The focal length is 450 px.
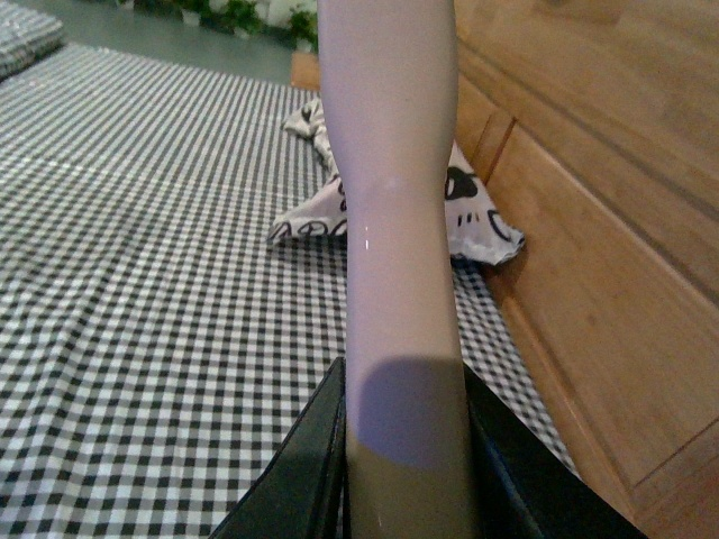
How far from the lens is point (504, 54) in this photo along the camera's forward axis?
2.734 ft

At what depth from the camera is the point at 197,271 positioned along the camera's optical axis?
0.633 metres

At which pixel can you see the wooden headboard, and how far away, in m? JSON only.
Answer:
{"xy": [607, 225], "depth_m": 0.545}

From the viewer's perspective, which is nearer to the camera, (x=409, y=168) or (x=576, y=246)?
(x=409, y=168)

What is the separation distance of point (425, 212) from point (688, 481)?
471 mm

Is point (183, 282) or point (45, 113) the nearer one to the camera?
point (183, 282)

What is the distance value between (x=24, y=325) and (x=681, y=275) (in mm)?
698

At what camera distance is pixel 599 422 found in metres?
0.516

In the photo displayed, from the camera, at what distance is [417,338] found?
0.276 ft

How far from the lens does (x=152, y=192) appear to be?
0.765 meters

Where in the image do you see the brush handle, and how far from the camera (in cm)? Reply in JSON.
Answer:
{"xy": [393, 225], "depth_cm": 9.6}

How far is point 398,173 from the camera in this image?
0.329 ft

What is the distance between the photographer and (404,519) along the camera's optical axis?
0.237ft

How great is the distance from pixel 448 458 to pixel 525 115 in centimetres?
77.7

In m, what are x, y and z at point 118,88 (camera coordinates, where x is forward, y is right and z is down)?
(1.076, -0.586, -0.453)

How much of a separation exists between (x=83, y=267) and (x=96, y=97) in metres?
0.624

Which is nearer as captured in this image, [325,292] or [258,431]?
[258,431]

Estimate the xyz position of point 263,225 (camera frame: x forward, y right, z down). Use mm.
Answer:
(767, -165, -85)

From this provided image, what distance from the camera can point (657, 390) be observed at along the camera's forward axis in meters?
0.450
